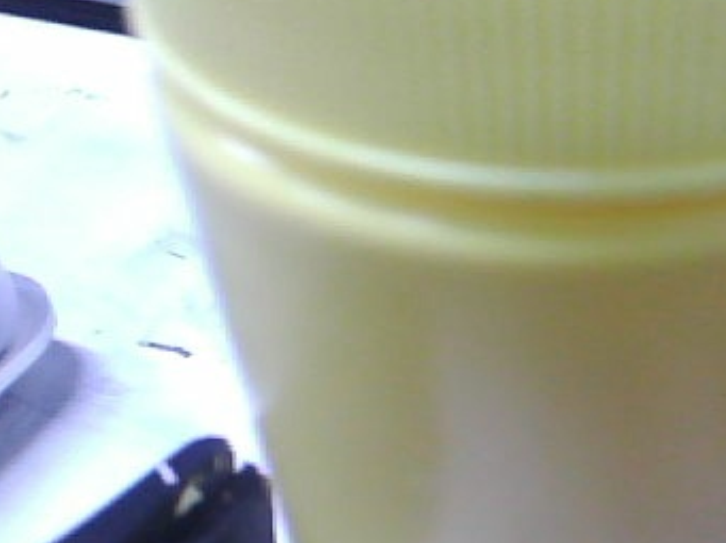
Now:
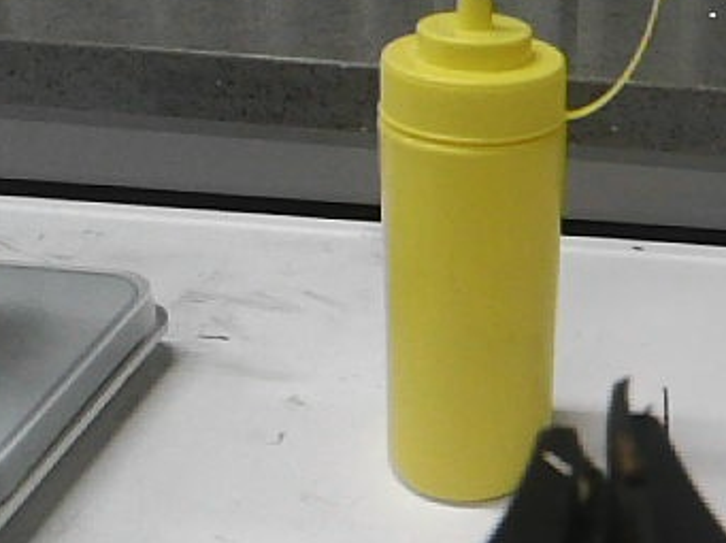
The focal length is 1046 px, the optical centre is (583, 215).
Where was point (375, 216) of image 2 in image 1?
hidden
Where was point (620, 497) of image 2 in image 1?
on the gripper
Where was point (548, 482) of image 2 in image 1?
on the gripper
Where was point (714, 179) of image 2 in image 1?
out of view
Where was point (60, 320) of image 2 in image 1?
out of view
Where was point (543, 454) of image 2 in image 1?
on the gripper
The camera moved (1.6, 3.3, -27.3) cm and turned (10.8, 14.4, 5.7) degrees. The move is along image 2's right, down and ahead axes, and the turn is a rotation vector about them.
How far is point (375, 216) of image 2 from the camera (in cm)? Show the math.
Same point in image 1: hidden, so can't triangulate
Estimated depth: about 61.8 cm
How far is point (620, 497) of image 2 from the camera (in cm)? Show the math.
Same point in image 1: it moves with the camera, so can't triangulate
Estimated depth: about 9.4 cm
